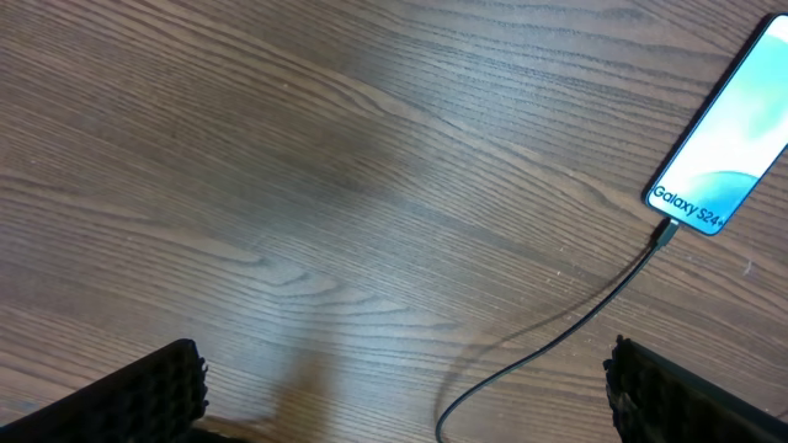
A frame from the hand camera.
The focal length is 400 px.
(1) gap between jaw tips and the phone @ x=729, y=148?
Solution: Looks like 35.1 cm.
